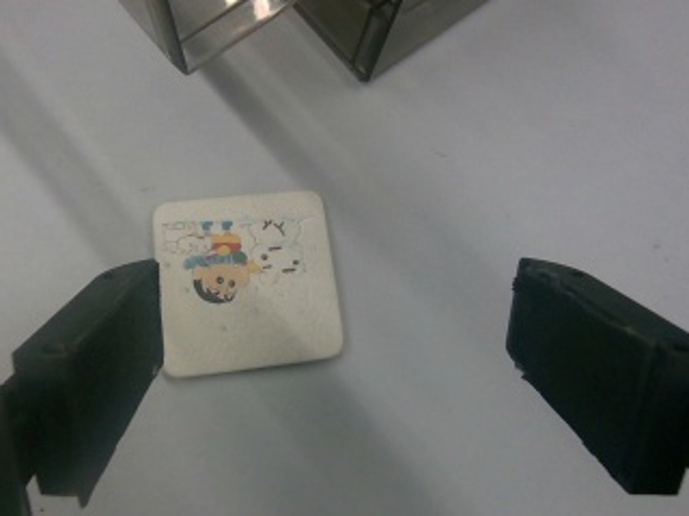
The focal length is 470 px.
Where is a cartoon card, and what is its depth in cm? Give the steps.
Location: (242, 246)
Edges: (239, 198), (254, 365)
Span in pixels = √((254 - 239)² + (365 - 198)²) = 168 px
Real span ≈ 5.7 cm
Depth = focal length · real span / span in pixels = 470 · 5.7 / 168 = 15.9 cm
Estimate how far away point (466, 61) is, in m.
0.188
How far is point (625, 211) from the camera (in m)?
0.179
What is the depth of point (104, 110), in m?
0.168
